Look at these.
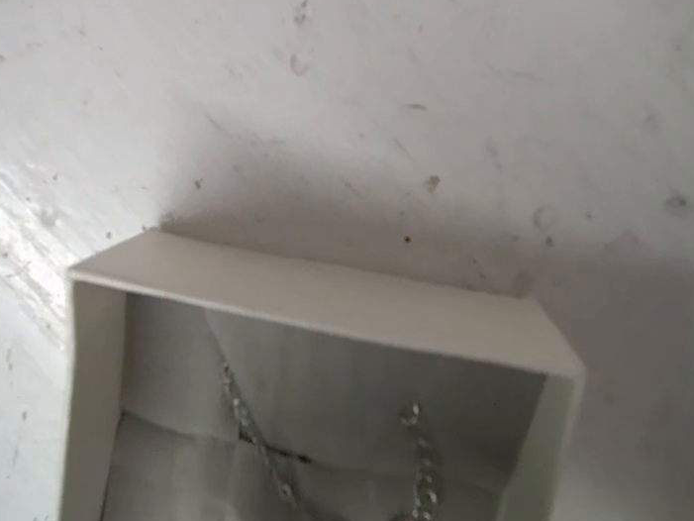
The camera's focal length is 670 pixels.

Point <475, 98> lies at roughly 0.11 metres from the camera.
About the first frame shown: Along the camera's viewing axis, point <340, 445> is 0.12 metres out.
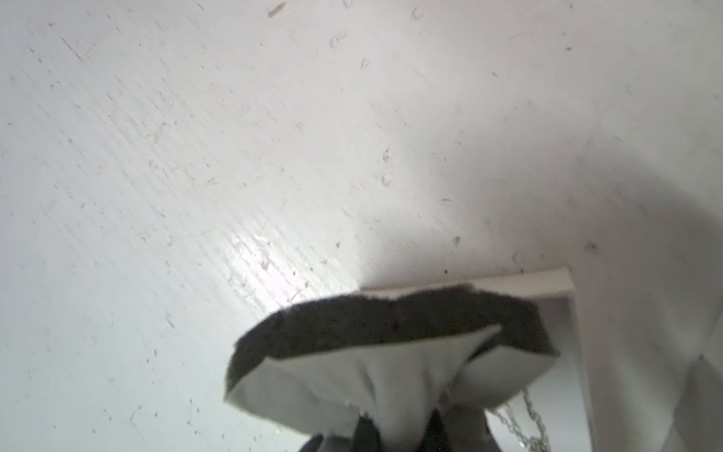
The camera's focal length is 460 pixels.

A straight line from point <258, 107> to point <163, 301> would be 0.08 metres long.
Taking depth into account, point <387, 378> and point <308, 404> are 0.02 metres apart.
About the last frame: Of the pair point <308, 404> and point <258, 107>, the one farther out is point <258, 107>.
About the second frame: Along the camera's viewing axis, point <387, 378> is 0.08 metres out.
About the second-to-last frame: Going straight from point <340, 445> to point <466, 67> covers 0.07 metres.
